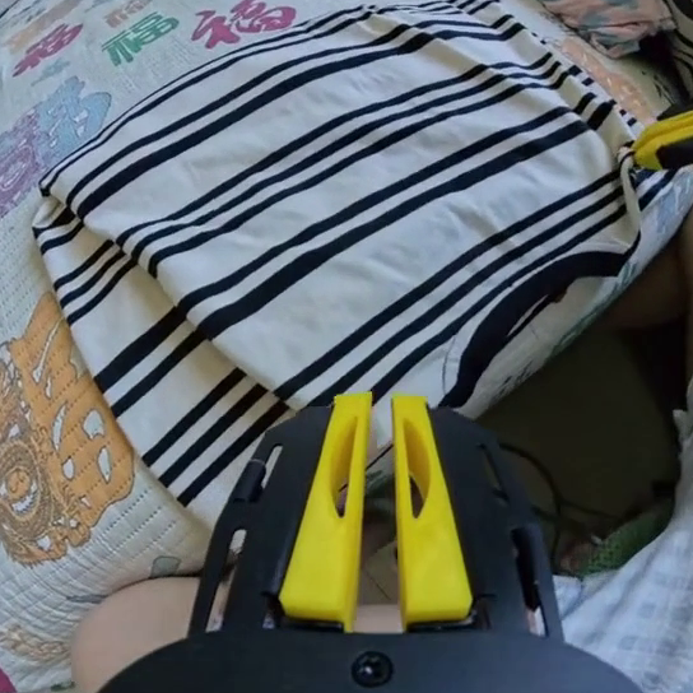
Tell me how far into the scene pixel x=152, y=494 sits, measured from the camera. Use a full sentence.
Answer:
The distance from the camera to pixel x=152, y=494 is 6.7 in.
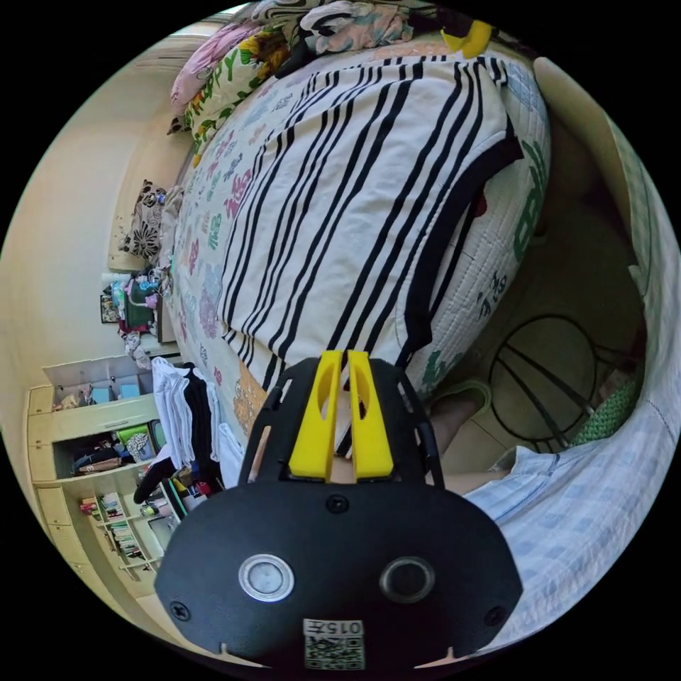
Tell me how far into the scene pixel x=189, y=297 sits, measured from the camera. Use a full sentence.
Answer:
The distance from the camera to pixel x=189, y=297 is 17.5 in.
